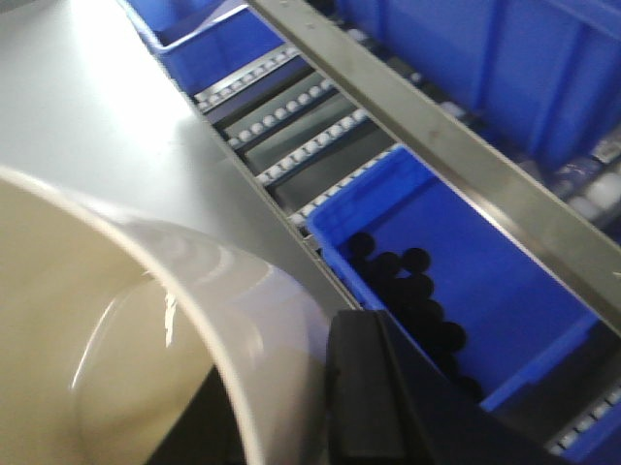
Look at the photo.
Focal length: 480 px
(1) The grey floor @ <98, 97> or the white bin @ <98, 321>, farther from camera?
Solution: The grey floor
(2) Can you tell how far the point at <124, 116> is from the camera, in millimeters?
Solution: About 1617 millimeters
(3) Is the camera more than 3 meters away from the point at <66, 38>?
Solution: No
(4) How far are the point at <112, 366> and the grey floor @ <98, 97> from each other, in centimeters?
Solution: About 172.6 centimeters
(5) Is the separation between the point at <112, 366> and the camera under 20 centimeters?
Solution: Yes
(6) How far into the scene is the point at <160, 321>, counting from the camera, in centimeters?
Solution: About 17.1 centimeters
